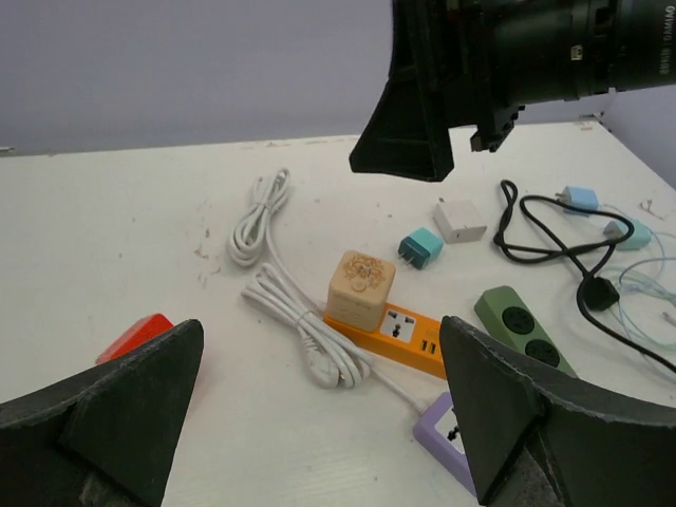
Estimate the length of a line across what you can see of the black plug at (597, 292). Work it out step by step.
True size ≈ 3.9 cm
Endpoints: (589, 280), (607, 307)
Apparent size = √((607 − 589)² + (307 − 280)²) = 32 px
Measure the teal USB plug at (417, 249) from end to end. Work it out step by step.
True size ≈ 5.1 cm
Endpoints: (406, 261), (433, 234)
Apparent size = √((433 − 406)² + (261 − 234)²) = 38 px
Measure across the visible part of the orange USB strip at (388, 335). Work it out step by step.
True size ≈ 5.6 cm
Endpoints: (381, 355), (400, 307)
Apparent size = √((400 − 381)² + (355 − 307)²) = 52 px
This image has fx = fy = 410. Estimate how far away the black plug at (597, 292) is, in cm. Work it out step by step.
Distance = focal length × true size ÷ apparent size = 410 × 3.9 ÷ 32 = 50.0 cm
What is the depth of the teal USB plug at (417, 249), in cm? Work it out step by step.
Distance = focal length × true size ÷ apparent size = 410 × 5.1 ÷ 38 = 55.0 cm
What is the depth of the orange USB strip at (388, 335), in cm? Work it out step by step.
Distance = focal length × true size ÷ apparent size = 410 × 5.6 ÷ 52 = 44.2 cm
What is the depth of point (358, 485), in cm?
36.7
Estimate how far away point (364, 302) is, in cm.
39.4
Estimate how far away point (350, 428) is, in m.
0.398
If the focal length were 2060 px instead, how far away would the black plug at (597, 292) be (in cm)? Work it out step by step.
Distance = focal length × true size ÷ apparent size = 2060 × 3.9 ÷ 32 = 251.1 cm
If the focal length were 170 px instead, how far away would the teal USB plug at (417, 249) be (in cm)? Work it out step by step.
Distance = focal length × true size ÷ apparent size = 170 × 5.1 ÷ 38 = 22.8 cm
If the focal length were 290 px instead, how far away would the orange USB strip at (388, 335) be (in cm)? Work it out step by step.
Distance = focal length × true size ÷ apparent size = 290 × 5.6 ÷ 52 = 31.2 cm
